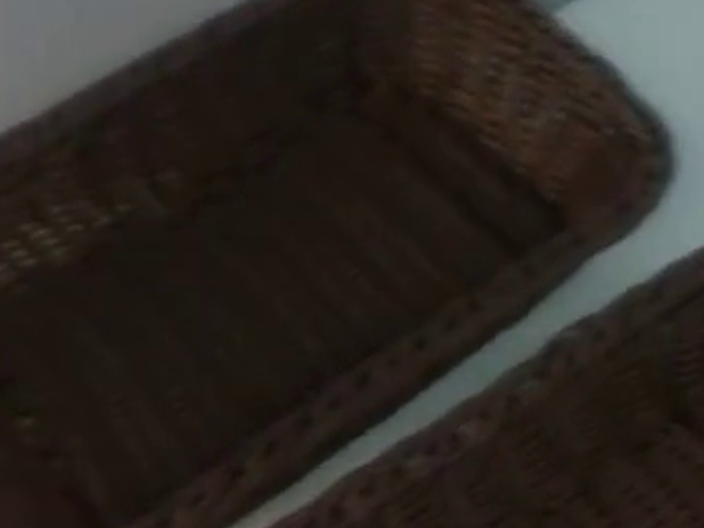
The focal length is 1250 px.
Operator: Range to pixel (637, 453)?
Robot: About 18.0 inches
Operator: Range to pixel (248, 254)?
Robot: About 21.2 inches
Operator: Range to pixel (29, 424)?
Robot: About 20.0 inches
